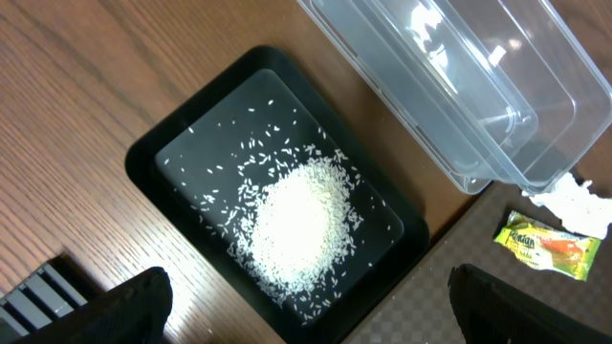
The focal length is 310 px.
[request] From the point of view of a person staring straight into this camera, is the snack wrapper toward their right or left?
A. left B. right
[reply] A
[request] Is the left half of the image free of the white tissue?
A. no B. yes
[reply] B
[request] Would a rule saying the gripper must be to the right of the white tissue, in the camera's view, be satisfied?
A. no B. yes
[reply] A
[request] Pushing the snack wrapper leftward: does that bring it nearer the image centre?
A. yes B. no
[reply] A
